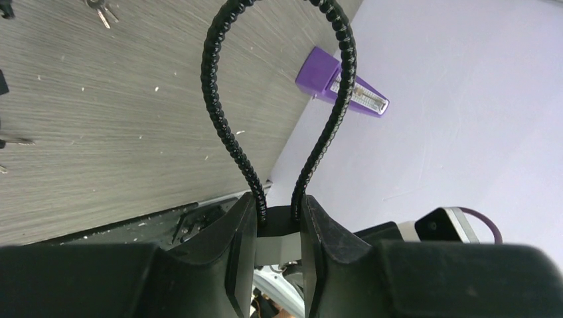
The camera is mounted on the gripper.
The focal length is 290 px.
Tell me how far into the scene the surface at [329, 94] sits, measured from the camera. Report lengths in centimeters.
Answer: ~64.1 cm.
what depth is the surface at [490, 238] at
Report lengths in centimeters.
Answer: ~70.0 cm.
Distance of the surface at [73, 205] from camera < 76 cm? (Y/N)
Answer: Y.
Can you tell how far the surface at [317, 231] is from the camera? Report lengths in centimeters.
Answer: ~8.7 cm.
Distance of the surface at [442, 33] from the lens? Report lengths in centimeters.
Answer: ~71.2 cm.
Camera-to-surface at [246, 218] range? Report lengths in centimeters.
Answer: ~10.1 cm.
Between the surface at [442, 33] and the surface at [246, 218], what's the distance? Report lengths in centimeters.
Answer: ~81.3 cm.
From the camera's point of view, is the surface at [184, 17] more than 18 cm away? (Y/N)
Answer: Y.
